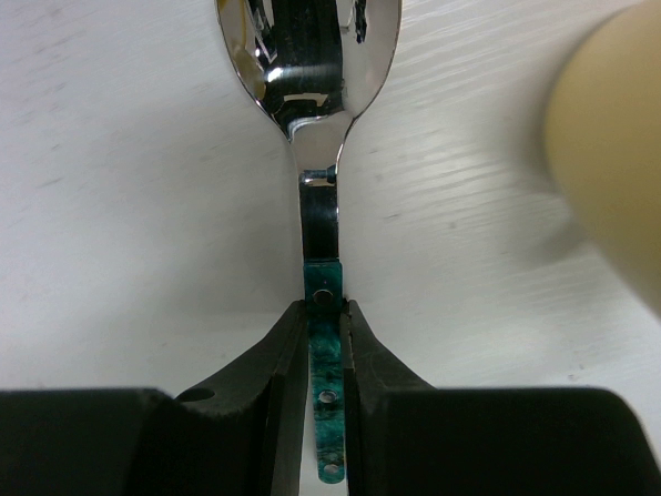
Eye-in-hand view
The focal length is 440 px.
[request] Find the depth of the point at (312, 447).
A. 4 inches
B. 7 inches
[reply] B
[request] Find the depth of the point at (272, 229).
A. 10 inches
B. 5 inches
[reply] B
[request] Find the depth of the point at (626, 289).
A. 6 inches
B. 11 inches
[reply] A
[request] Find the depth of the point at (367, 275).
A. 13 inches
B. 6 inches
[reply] B
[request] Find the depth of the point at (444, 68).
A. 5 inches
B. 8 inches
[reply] A
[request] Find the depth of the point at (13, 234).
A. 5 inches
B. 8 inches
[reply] A
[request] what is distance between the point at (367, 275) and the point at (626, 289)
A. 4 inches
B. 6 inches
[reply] A
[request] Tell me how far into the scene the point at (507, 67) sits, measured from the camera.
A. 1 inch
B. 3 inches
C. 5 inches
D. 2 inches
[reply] C
